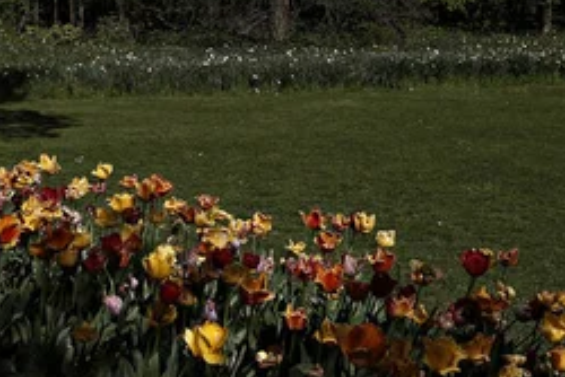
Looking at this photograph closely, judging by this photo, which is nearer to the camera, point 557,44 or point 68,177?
point 68,177

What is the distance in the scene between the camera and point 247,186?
649 cm

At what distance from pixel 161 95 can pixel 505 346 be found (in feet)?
34.0

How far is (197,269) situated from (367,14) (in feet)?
51.7

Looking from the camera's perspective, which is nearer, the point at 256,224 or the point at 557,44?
the point at 256,224

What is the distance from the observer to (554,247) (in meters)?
5.09

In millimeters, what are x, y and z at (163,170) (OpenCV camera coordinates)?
(-858, -132, 7027)

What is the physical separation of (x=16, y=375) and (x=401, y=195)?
399cm

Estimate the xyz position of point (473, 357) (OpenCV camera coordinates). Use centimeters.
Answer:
(40, 35, 214)

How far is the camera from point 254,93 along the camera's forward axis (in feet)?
41.9

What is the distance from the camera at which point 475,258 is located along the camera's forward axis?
2.30m

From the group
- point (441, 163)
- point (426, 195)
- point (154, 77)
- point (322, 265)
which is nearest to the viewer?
point (322, 265)

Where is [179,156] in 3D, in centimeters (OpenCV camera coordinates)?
(-81, -25, 762)

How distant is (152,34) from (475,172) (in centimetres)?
1305

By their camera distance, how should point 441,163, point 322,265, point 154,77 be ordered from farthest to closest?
point 154,77 > point 441,163 > point 322,265

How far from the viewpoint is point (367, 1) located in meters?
17.6

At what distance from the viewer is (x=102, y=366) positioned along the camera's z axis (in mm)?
2550

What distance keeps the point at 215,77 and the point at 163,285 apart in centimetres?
1074

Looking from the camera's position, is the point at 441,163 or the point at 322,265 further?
the point at 441,163

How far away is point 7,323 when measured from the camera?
2.85 meters

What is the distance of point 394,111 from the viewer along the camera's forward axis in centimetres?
1079

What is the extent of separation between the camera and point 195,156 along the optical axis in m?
7.62

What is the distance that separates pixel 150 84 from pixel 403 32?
6.76 meters
